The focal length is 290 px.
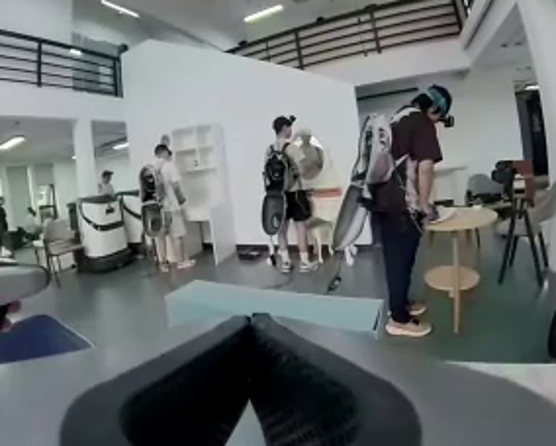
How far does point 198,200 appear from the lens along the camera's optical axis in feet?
13.703

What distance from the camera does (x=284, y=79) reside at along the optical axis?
3447mm

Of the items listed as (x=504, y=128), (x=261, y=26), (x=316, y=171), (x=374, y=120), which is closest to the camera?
(x=374, y=120)

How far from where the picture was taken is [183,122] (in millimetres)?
4113

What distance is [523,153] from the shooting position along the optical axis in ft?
15.281

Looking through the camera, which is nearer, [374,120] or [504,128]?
[374,120]

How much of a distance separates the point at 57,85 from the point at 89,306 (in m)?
3.635

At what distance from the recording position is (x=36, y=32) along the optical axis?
3165 mm

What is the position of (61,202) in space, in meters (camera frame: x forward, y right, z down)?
(8.199, -6.990, -0.456)

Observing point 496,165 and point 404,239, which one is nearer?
point 404,239

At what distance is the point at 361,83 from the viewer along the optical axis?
4460 mm

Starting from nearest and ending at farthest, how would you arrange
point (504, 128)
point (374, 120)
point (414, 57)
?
point (374, 120) < point (414, 57) < point (504, 128)

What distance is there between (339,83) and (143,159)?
333.8 cm

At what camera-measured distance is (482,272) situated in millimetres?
2470

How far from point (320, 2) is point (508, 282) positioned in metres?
8.073

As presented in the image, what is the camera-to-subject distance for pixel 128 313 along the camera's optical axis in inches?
99.82

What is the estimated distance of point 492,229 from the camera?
3500mm

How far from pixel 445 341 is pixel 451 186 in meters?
4.265

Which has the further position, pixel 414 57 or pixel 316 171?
pixel 414 57

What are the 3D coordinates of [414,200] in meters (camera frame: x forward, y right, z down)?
(1.684, 0.804, -0.116)

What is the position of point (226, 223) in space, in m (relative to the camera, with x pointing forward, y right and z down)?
(4.015, -0.705, 0.023)

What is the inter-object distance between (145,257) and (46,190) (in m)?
6.388

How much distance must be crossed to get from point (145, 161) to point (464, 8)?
5.897 metres
